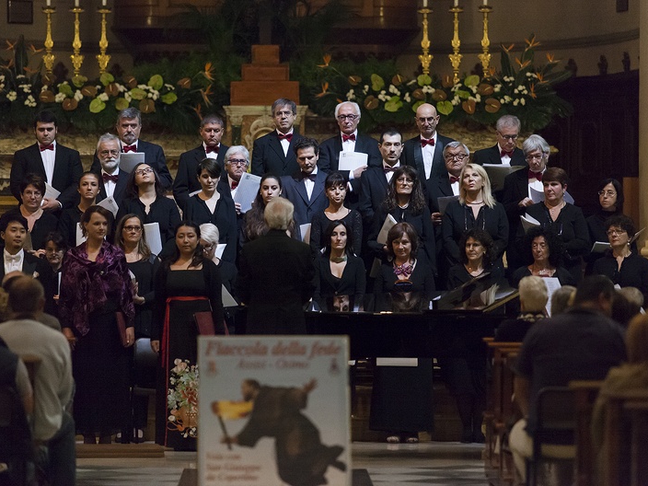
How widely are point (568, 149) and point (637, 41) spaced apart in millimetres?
1250

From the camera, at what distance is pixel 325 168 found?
20.1 meters

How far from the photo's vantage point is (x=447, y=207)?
61.1ft

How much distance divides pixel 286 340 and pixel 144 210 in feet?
25.0

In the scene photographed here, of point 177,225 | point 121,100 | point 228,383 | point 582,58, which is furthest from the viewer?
point 582,58

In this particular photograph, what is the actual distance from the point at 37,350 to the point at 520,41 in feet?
59.5

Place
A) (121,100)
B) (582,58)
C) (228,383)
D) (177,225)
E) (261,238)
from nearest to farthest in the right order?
(228,383) → (261,238) → (177,225) → (121,100) → (582,58)

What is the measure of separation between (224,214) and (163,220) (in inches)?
16.4

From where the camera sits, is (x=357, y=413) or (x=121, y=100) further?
(x=121, y=100)

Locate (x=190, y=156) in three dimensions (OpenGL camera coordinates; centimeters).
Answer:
(-92, 59, -1997)

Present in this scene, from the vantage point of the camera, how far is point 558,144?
28.6 m

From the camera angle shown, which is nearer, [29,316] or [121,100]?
[29,316]

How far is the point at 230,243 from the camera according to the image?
1861 cm

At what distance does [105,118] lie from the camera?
74.7ft

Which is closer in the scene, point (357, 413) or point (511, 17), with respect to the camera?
point (357, 413)

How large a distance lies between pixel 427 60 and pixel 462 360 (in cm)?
739

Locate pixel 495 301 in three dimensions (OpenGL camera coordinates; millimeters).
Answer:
(911, -310, -15467)

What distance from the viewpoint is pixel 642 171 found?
73.7ft

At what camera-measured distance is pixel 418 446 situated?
17.1m

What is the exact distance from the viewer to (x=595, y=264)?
1844 centimetres

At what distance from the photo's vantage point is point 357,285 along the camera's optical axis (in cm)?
1786

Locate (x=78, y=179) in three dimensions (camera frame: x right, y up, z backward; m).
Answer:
(-1.70, 0.44, -20.19)

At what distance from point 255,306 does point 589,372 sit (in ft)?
13.5
